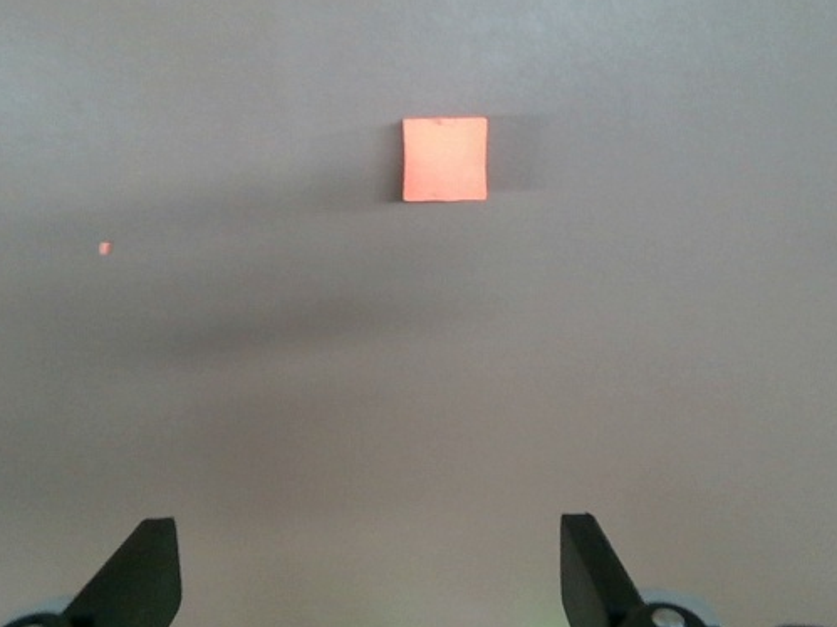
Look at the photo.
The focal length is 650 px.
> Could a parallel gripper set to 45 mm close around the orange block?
no
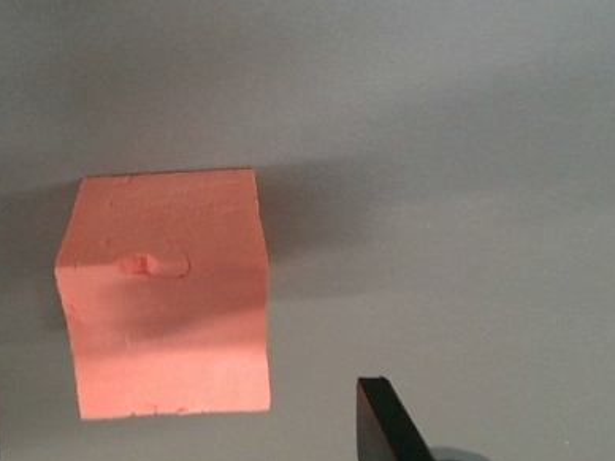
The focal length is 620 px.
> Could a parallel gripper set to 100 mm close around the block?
yes
